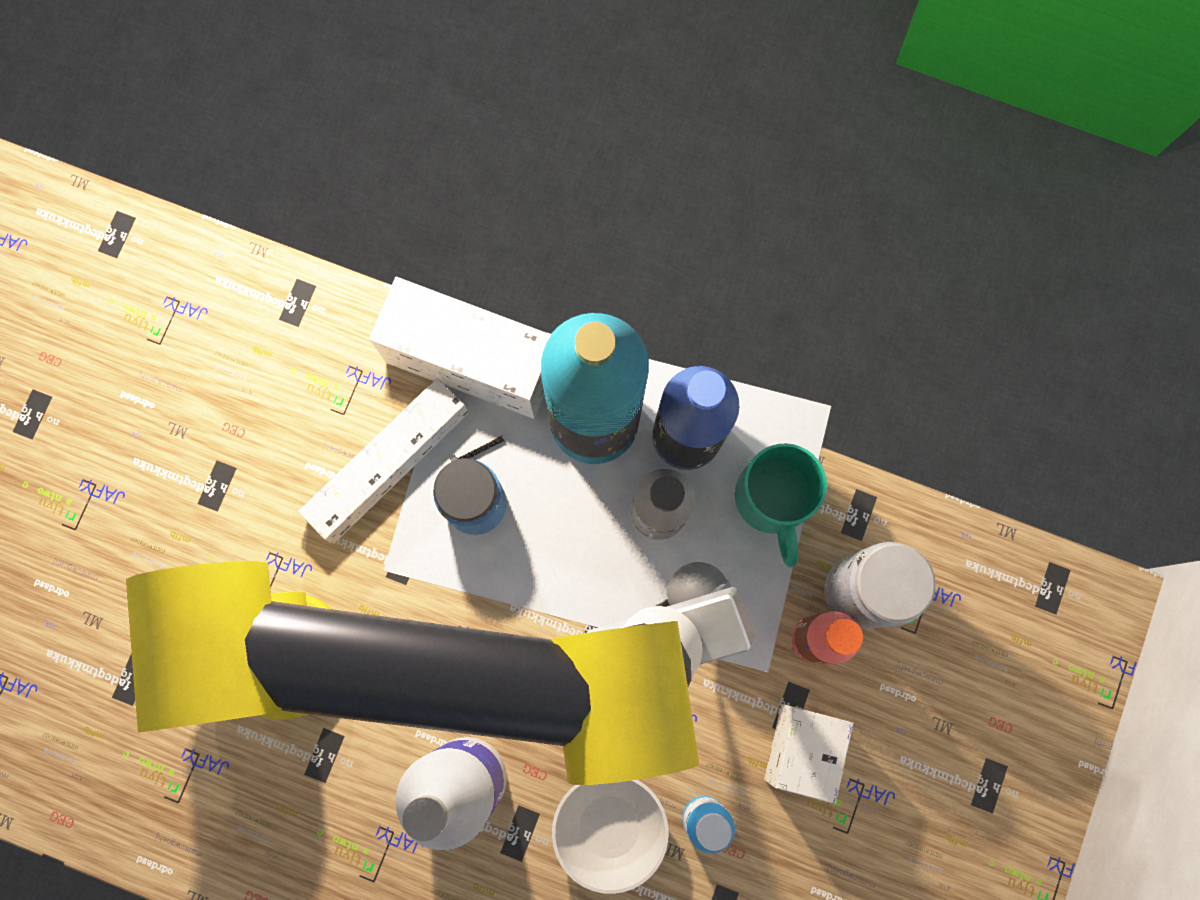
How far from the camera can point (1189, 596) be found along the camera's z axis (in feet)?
3.734

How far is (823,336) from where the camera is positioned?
2.159 m

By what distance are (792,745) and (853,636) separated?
12.2 centimetres

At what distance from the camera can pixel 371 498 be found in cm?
118.4

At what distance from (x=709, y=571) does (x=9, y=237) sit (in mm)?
783

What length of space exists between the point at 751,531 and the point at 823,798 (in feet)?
0.857

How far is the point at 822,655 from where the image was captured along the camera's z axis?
3.570 feet

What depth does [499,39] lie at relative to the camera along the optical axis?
88.47 inches

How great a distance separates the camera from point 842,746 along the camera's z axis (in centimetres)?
110.0

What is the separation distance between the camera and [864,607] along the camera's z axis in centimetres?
106.8

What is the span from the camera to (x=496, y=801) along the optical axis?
41.75 inches

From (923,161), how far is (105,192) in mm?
1461

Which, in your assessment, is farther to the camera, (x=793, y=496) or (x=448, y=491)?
(x=793, y=496)

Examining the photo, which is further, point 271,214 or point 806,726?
point 271,214

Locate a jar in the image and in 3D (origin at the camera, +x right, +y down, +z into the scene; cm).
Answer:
(881, 585), at (24.1, 11.6, 106.0)

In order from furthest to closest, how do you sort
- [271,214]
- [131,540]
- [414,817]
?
[271,214], [131,540], [414,817]

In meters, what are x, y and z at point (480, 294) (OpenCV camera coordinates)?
(-0.209, -0.272, 2.168)

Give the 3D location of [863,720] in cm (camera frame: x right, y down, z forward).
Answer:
(25.1, 25.8, 118.2)
